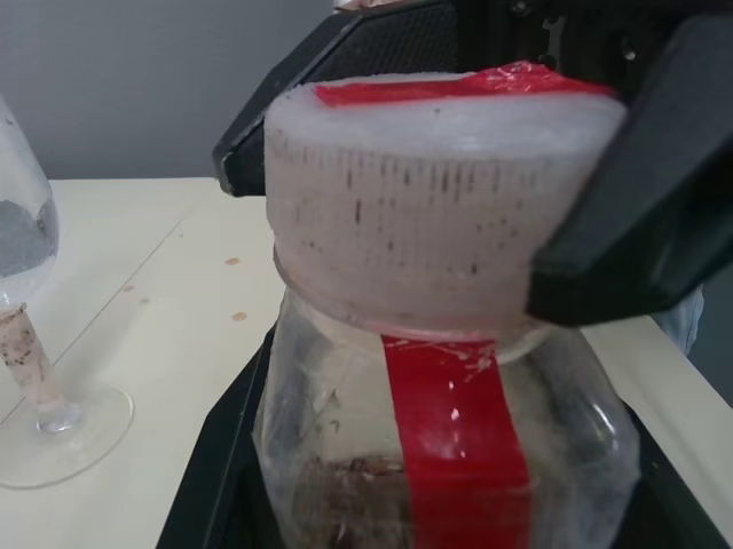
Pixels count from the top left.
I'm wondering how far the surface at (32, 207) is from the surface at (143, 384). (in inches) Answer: 5.3 inches.
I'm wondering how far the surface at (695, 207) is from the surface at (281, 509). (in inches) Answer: 2.6 inches.
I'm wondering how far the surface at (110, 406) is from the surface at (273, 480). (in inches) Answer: 9.3 inches.
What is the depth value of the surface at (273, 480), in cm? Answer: 6.1 centimetres.
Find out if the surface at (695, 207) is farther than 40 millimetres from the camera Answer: Yes.
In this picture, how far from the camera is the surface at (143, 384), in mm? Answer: 270 millimetres.
